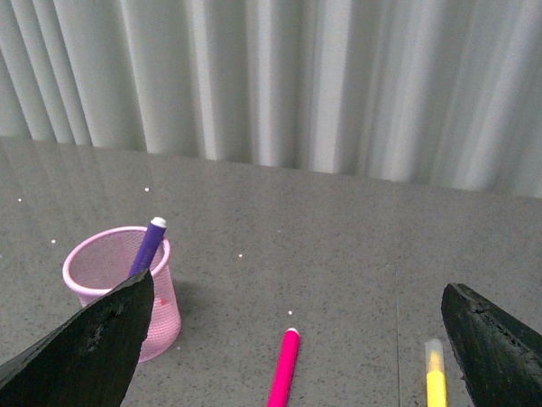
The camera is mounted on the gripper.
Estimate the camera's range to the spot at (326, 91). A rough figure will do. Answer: 613 mm
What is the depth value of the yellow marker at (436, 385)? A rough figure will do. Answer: 297 mm
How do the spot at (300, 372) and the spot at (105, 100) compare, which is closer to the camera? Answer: the spot at (300, 372)
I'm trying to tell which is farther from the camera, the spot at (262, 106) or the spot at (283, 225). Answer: the spot at (262, 106)
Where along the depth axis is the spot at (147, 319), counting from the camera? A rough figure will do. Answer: 96 mm
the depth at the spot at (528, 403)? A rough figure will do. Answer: 71 mm
